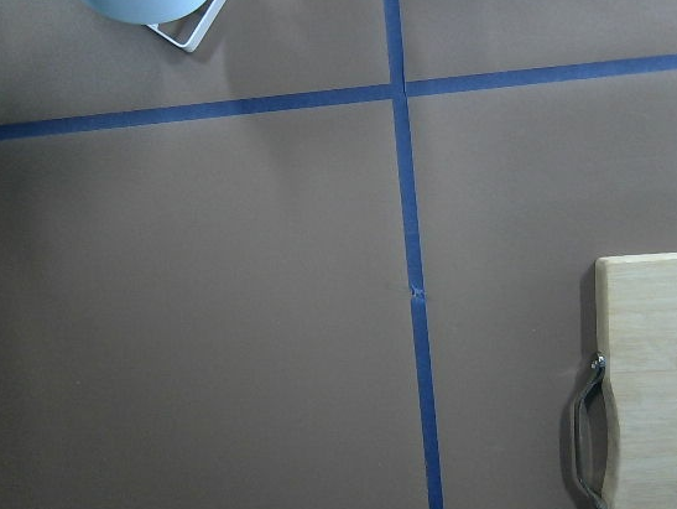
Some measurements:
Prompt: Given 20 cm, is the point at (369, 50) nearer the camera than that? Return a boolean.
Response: false

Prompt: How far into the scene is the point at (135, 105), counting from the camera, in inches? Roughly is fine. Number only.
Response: 15

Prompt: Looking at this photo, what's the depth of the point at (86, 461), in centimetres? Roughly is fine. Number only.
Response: 40

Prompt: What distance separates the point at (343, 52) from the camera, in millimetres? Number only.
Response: 370

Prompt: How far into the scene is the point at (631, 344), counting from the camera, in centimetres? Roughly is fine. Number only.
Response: 36

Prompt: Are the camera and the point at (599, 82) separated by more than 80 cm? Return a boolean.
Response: false

